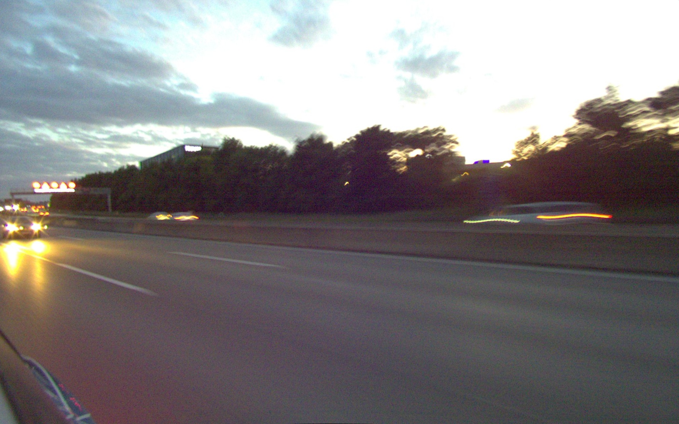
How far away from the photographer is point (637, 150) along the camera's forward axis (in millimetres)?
27515

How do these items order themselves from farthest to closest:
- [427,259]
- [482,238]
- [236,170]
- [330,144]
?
1. [236,170]
2. [330,144]
3. [427,259]
4. [482,238]

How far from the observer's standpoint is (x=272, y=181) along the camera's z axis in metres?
58.7

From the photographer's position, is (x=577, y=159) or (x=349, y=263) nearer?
(x=349, y=263)

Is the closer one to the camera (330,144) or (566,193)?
(566,193)

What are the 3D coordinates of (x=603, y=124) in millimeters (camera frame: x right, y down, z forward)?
(21812, -6816, 28553)

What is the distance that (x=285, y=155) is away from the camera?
203 ft

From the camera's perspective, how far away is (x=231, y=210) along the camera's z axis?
6861cm

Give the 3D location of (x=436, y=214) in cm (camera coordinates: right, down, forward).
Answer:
(1015, 35, 3483)

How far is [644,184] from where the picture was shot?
2713 cm

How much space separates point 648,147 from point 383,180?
23835 mm

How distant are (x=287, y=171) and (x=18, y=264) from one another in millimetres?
48261

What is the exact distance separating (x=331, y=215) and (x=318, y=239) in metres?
33.9

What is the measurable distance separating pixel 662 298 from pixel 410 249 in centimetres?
663

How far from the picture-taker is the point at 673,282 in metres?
6.70

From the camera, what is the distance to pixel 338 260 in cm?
1084

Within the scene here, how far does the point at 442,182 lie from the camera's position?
44.9 m

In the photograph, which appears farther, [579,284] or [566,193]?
[566,193]

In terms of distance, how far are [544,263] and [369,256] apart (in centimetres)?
497

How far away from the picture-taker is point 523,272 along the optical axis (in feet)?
26.6

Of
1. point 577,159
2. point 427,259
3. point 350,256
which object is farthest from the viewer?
point 577,159

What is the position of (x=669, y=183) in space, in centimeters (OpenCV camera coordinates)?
(2497, -194, 2626)

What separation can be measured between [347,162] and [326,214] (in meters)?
8.24
